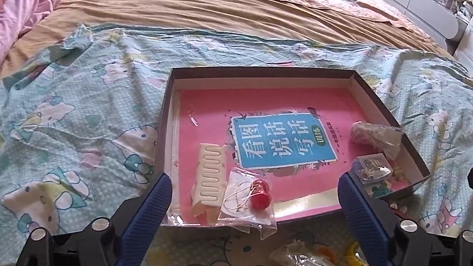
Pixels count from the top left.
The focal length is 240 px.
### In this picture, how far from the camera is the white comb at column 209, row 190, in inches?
about 7.6 inches

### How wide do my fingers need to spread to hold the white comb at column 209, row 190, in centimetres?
about 2.7 centimetres

